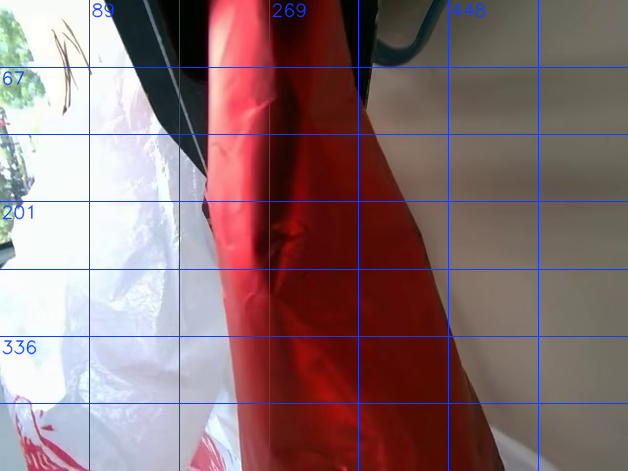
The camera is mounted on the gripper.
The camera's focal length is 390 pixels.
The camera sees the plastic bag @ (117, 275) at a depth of 17.0 cm.
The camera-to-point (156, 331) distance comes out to 16.9 cm.
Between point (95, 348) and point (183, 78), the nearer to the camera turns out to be point (183, 78).
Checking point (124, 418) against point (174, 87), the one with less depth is point (174, 87).
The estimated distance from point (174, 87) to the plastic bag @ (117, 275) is 13.2 cm.
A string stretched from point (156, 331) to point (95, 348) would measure 3.4 cm.
